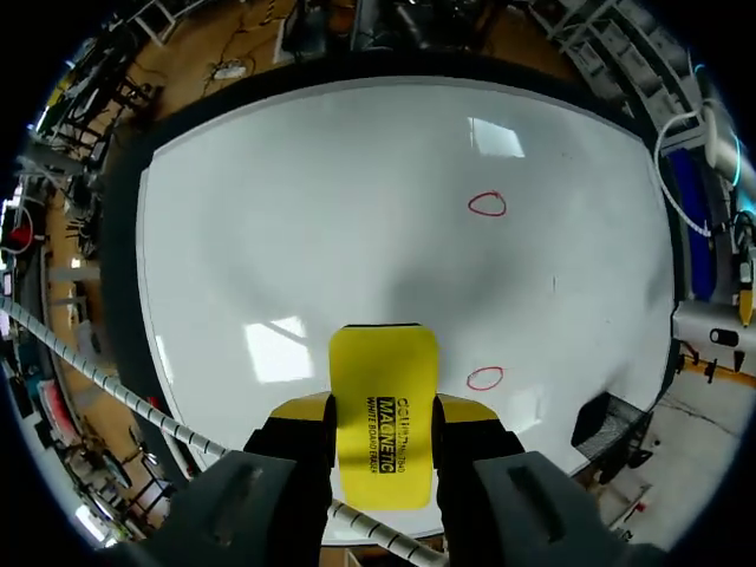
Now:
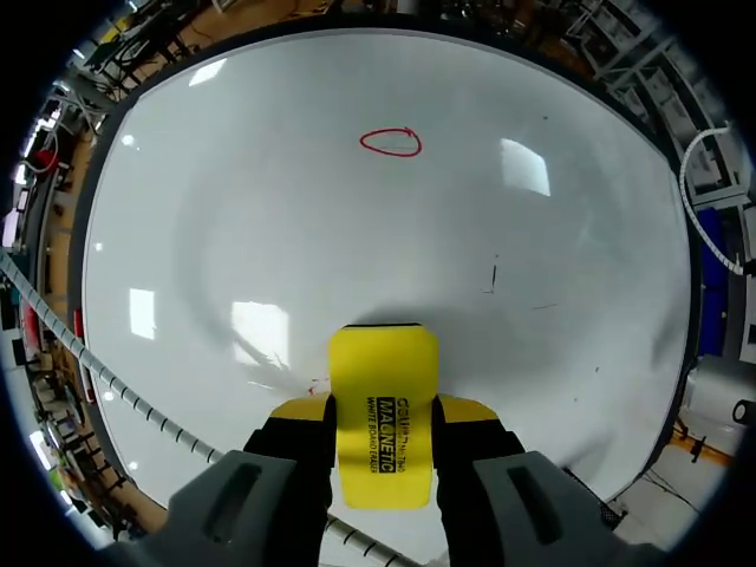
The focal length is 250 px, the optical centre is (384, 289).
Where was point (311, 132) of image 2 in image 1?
[430, 200]
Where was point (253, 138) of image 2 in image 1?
[376, 206]
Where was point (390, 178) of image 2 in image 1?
[494, 234]
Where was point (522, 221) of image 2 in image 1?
[563, 244]
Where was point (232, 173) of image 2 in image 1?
[369, 240]
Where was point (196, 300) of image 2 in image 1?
hidden
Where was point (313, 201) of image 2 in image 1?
[451, 259]
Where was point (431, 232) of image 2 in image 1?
[522, 265]
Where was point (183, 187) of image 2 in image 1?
[309, 257]
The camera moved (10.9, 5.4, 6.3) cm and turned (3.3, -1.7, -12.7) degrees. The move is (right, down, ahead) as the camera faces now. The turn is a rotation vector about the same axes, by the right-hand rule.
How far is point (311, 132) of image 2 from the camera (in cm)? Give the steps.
Same point in image 1: (430, 200)
Lens distortion: too large to triangulate
Depth ≈ 14.1 cm
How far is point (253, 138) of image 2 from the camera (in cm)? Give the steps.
Same point in image 1: (376, 206)
Lens distortion: too large to triangulate
Depth ≈ 13.9 cm
